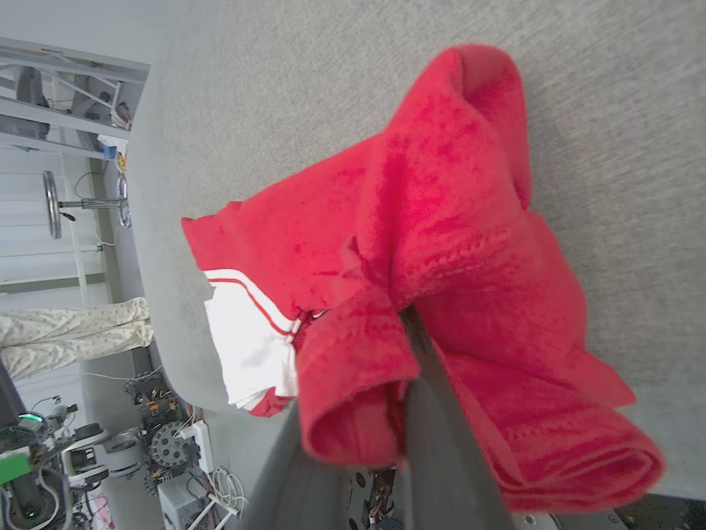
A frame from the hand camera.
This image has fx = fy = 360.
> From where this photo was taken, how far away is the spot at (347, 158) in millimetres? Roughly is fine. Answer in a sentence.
The spot at (347, 158) lies at roughly 193 millimeters from the camera.
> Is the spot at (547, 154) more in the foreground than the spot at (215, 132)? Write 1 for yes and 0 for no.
1
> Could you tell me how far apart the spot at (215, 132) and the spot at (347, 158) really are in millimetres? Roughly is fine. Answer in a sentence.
The real-world distance between the spot at (215, 132) and the spot at (347, 158) is approximately 199 millimeters.
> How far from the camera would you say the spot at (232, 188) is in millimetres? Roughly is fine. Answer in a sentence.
The camera sees the spot at (232, 188) at a depth of 318 millimeters.
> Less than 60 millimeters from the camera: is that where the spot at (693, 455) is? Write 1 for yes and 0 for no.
0
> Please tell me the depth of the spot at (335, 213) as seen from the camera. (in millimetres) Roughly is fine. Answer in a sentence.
From the lens, the spot at (335, 213) is about 205 millimeters away.
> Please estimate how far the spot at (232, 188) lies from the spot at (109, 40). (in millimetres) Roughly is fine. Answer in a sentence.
From the spot at (232, 188) to the spot at (109, 40) it is 689 millimeters.
